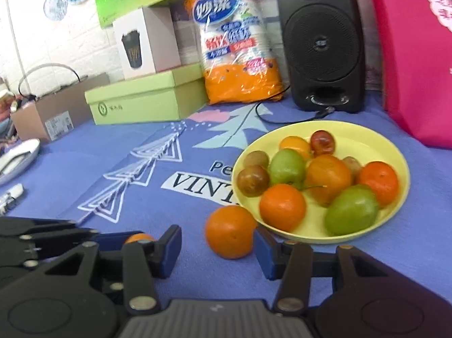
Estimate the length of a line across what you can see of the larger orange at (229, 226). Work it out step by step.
Physical size ≈ 4.1 cm
Endpoints: (224, 257), (234, 205)
Size in pixels = √((234 - 224)² + (257 - 205)²) = 53 px
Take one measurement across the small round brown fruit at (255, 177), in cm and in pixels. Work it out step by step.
Physical size ≈ 3.2 cm
Endpoints: (241, 192), (264, 169)
Size in pixels = √((264 - 241)² + (192 - 169)²) = 33 px
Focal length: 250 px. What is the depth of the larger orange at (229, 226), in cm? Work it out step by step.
Depth = focal length × physical size / size in pixels = 250 × 4.1 / 53 = 19.3 cm
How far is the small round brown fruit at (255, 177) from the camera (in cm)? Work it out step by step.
Depth = focal length × physical size / size in pixels = 250 × 3.2 / 33 = 24.2 cm
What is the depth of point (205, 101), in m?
0.498
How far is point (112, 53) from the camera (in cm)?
64.7
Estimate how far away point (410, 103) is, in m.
0.216
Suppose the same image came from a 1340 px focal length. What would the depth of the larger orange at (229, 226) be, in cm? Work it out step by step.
Depth = focal length × physical size / size in pixels = 1340 × 4.1 / 53 = 103.7 cm
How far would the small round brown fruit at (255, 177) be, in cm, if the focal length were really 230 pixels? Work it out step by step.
Depth = focal length × physical size / size in pixels = 230 × 3.2 / 33 = 22.3 cm
